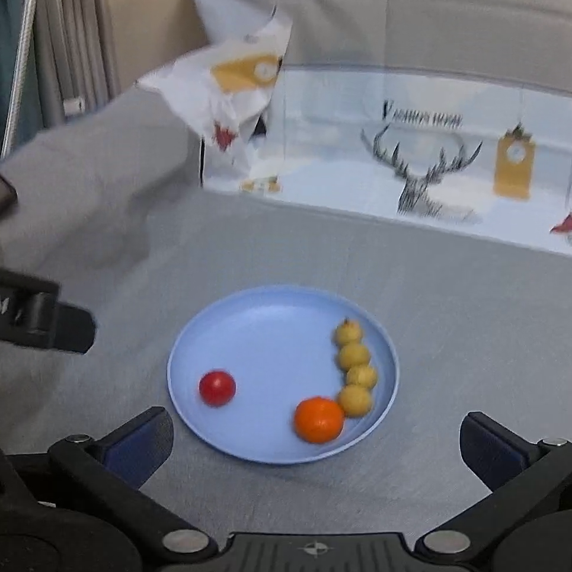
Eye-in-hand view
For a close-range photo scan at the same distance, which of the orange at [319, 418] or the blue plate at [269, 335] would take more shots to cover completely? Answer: the blue plate
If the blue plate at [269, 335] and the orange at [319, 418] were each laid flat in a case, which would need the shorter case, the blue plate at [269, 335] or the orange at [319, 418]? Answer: the orange
